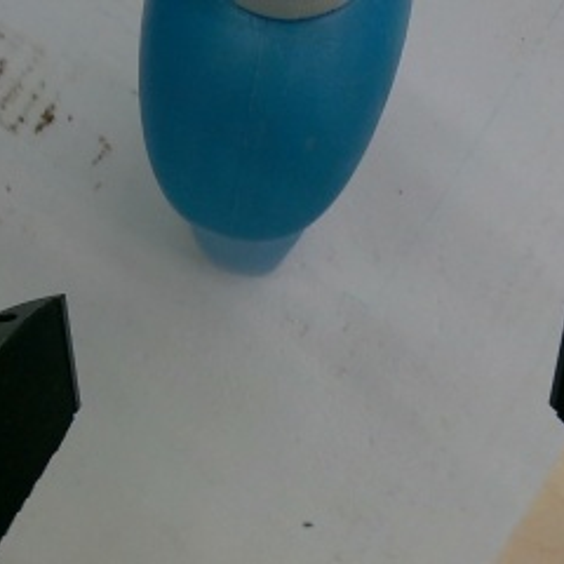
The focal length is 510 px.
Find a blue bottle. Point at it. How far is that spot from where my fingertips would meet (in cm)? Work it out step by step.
Where the fingertips would meet: pixel (298, 311), depth: about 11.2 cm
Blue bottle: pixel (266, 71), depth: about 8.5 cm
Forward = object depth - fingertip depth = 8.5 - 11.2 = -2.7 cm
Right of the fingertips: about -0.7 cm
Down from the fingertips: about -4.1 cm
Total distance = sqrt(forward^2 + right^2 + down^2) = sqrt((-2.7)^2 + (-0.7)^2 + (-4.1)^2) = 5.0 cm
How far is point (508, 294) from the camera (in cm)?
26.0
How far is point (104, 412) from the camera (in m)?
0.25
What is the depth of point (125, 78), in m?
0.26
